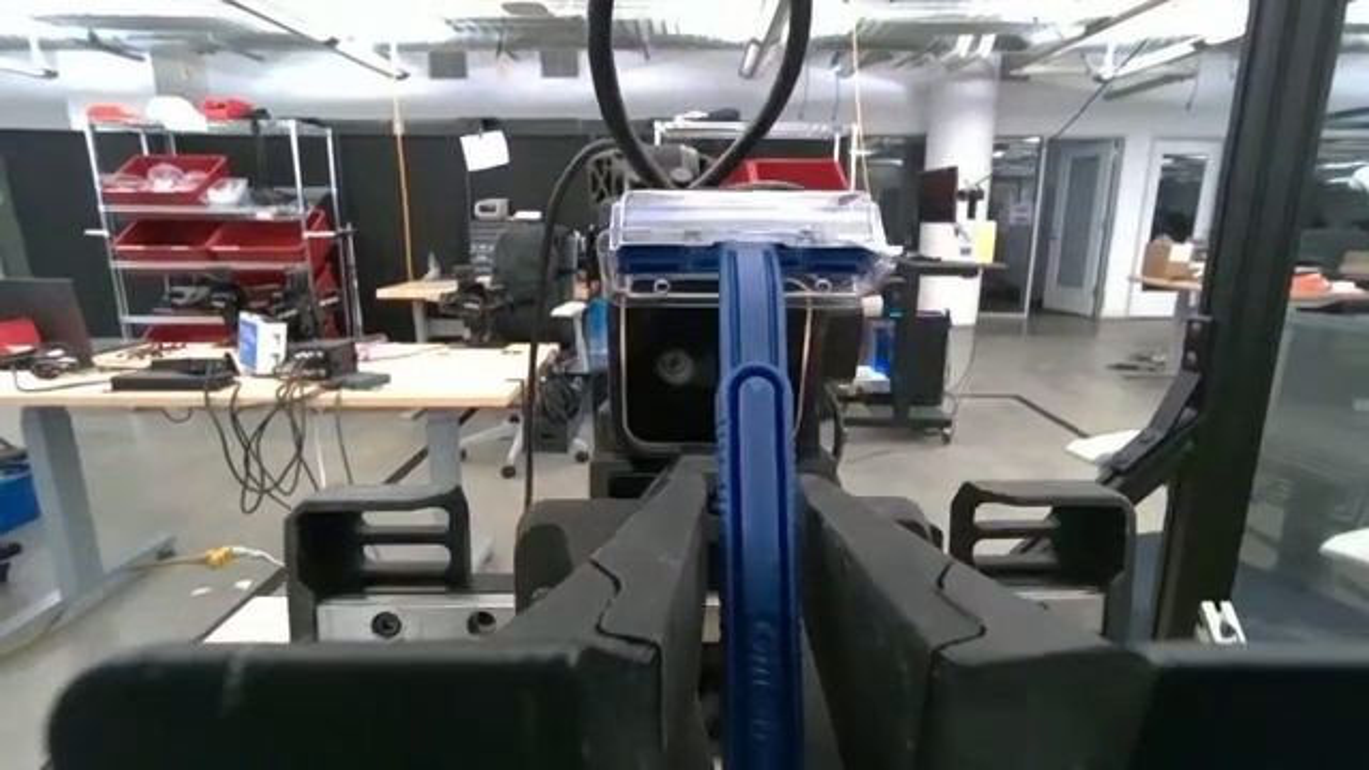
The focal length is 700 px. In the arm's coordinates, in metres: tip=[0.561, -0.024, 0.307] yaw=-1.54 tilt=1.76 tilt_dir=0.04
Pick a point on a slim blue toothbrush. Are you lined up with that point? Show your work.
Slim blue toothbrush: pixel (754, 430)
Where the gripper would land if it went straight down: (754, 512)
Error right in the picture ≈ -0.001 m
Error up in the picture ≈ -0.009 m (measured in the arm's xy plane; from this camera angle, the point appears above the landing spot)
Picture right, in the arm's axes = (cos(yaw), sin(yaw)) = (cos(-1.54), sin(-1.54)) = (0.031, -1.000)
Picture up, in the arm's axes = (-sin(yaw), cos(yaw)) = (1.000, 0.031)
Move = error right × picture right + error up × picture up = -0.001 × (0.031, -1.000) + (-0.009) × (1.000, 0.031) = (-0.009, 0.001) m
New position = tip + move = (0.561, -0.024) + (-0.009, 0.001) = (0.552, -0.023) m
Length of the move = √((-0.009)² + 0.001²) = 0.009 m
Lined up (within 0.02 m)? 0.009 < 0.02, so yes
